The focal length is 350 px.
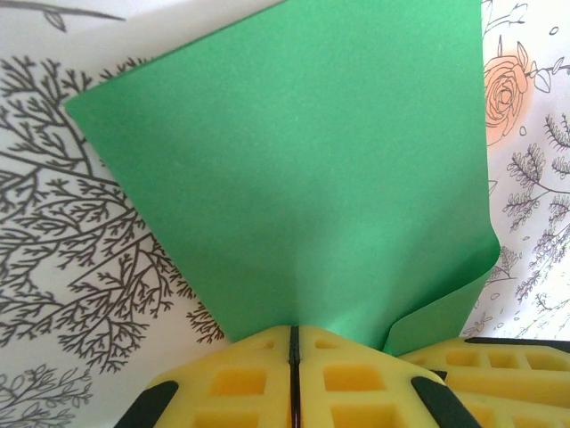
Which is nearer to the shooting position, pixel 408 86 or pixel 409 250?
pixel 408 86

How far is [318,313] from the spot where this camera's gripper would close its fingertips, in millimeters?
10

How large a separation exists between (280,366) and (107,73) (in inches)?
2.38

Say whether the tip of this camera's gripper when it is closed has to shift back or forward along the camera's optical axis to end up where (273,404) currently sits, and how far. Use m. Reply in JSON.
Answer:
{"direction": "back", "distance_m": 0.037}

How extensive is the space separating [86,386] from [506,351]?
0.122 meters

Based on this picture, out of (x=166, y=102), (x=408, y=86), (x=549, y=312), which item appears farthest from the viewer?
(x=549, y=312)

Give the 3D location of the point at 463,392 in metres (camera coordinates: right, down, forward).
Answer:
(0.049, 0.049, 0.095)

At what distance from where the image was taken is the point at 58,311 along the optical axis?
63mm

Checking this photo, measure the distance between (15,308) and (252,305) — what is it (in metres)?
0.046

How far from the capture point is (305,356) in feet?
0.238

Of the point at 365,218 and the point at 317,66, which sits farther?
the point at 365,218

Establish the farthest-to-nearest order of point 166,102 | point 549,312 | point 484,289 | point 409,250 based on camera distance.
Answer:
point 549,312, point 484,289, point 409,250, point 166,102

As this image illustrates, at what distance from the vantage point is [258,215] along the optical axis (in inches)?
2.96

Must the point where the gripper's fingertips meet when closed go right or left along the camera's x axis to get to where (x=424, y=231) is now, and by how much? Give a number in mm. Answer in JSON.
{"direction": "right", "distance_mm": 40}

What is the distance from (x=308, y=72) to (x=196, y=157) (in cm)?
2.8

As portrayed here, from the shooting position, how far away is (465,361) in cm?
11.7

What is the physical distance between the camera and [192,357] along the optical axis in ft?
0.265

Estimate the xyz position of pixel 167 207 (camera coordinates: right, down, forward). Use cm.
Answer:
(-2.3, -0.1, 6.5)

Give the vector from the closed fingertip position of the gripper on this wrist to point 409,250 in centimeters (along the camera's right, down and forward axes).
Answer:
(3.5, -2.4, 1.2)

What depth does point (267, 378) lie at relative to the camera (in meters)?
0.065

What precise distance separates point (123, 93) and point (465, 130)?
0.292 ft

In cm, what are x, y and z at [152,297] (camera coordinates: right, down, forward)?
(-2.8, 1.7, 7.1)

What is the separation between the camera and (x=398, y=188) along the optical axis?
0.308 ft

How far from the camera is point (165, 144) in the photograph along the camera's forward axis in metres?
0.061

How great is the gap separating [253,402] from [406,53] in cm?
8.0

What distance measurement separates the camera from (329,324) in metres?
0.099

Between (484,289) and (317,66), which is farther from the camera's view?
(484,289)
